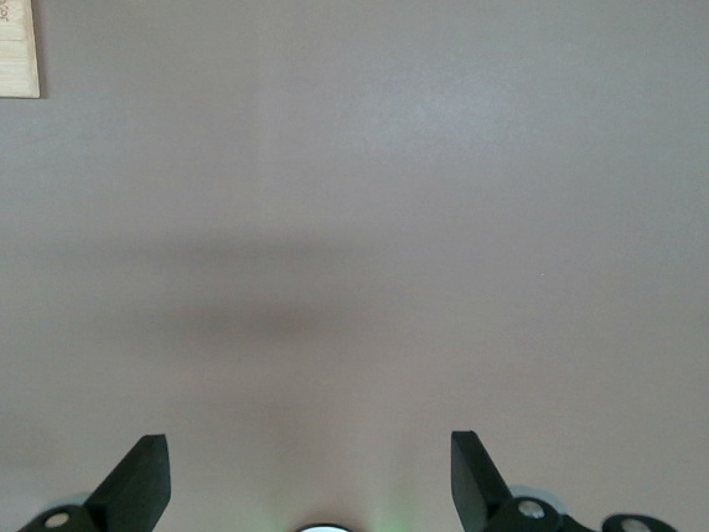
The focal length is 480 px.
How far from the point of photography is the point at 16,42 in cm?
56.8

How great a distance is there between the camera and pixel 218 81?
584mm

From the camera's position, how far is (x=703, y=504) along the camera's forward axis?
687 millimetres

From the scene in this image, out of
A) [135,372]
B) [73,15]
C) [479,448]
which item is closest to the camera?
[479,448]

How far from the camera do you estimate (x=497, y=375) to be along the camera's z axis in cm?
65.4

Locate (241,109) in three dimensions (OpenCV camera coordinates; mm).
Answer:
(-141, -194, 591)

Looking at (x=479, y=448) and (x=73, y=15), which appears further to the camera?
(x=73, y=15)

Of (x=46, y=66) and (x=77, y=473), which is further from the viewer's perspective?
(x=77, y=473)

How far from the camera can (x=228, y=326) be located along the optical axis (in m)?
0.647

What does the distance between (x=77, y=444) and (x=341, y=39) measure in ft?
2.200

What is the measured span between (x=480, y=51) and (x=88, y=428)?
735mm

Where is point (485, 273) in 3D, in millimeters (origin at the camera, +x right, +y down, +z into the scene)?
(169, 10, 627)

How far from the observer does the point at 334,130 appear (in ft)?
1.950

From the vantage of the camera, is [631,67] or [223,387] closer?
[631,67]

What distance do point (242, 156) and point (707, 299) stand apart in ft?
2.056

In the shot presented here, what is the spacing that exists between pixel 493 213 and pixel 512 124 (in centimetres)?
11.0

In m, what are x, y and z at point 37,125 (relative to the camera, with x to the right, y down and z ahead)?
(-0.404, -0.179, 0.597)

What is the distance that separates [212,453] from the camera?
685mm

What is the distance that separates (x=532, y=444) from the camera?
67.4 cm

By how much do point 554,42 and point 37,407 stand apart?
33.25 inches

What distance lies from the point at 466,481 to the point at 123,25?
645 millimetres

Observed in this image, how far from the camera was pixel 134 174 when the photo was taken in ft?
1.994

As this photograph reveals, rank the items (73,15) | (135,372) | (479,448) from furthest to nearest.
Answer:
1. (135,372)
2. (73,15)
3. (479,448)
